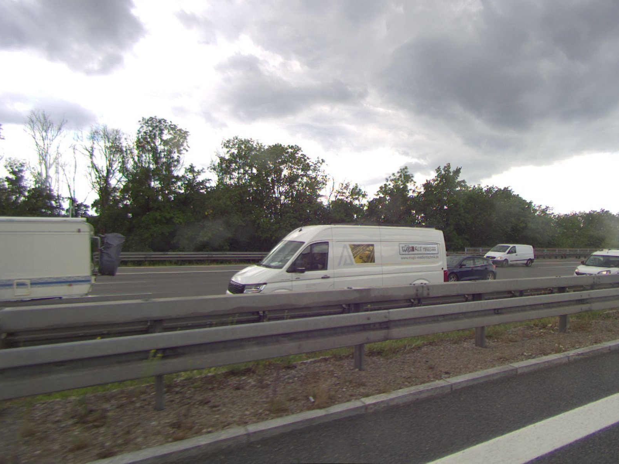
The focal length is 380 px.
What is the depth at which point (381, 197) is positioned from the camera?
5430cm

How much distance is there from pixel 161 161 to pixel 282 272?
53858mm

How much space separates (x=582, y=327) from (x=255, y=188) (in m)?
52.6

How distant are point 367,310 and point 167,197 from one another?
52018 millimetres

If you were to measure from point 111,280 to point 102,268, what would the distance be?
407 mm

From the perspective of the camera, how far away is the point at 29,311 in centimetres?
1087

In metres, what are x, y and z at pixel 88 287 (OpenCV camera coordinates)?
(-6.23, 1.52, 11.22)

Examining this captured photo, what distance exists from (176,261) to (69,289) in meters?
16.3

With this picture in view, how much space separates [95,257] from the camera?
11.3m

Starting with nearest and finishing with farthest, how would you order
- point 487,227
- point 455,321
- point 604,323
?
point 455,321, point 604,323, point 487,227

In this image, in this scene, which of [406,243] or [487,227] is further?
[487,227]

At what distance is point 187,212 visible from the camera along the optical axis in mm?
48583

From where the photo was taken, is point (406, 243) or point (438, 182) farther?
point (438, 182)

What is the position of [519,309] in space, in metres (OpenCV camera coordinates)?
(2.86, 1.01, 4.99)

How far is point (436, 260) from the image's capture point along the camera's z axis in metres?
11.8

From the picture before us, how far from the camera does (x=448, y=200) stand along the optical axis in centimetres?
4797

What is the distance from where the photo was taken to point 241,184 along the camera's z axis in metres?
58.3

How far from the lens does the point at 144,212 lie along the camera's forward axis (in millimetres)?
53489

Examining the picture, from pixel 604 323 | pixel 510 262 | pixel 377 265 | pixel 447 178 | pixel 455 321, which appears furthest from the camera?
pixel 447 178

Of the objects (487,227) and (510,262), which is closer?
(510,262)

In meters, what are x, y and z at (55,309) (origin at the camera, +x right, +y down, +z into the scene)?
(-7.00, 2.07, 11.06)

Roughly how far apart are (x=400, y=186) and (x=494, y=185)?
18927 mm

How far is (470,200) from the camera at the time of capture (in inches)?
1936
